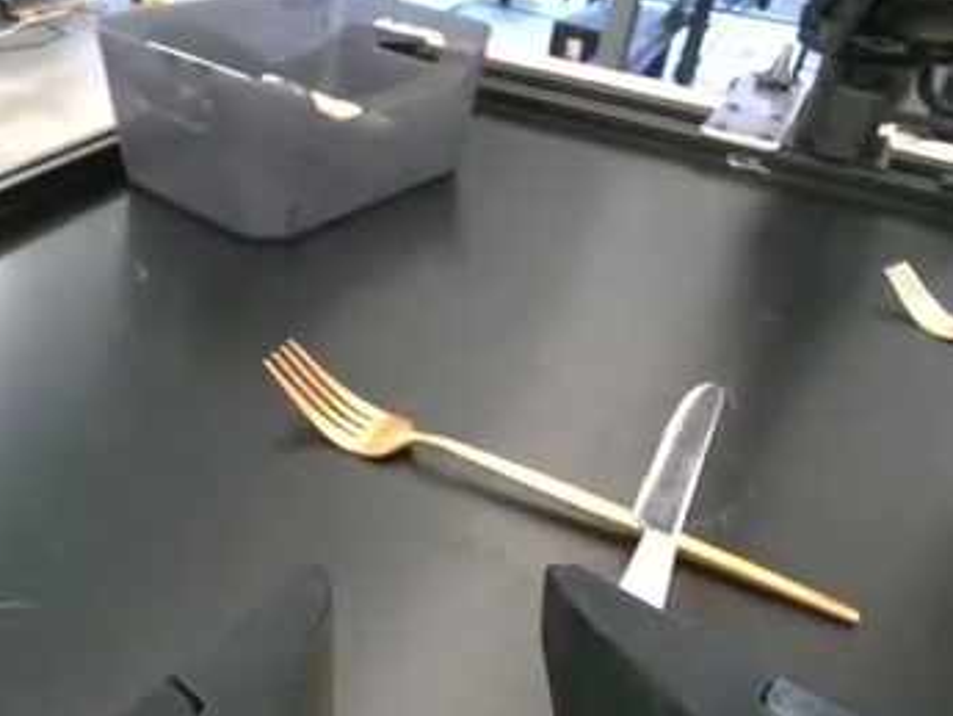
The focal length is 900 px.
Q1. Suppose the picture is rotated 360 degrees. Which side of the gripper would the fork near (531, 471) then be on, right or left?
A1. right

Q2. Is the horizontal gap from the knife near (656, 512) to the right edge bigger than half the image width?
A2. no

